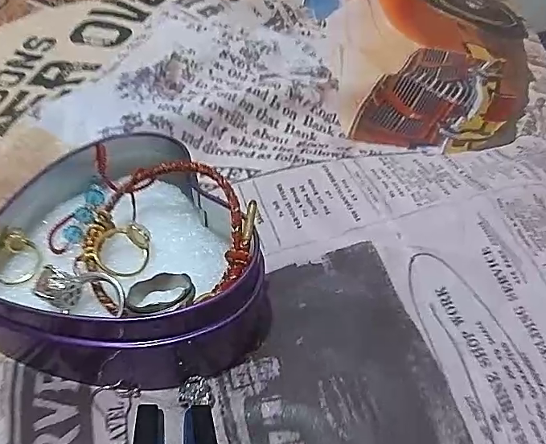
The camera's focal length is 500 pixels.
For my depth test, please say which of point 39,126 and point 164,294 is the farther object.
Point 39,126.
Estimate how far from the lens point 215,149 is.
Around 9.7 inches.
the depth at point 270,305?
Around 6.9 inches.
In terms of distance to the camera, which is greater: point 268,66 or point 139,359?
Point 268,66.
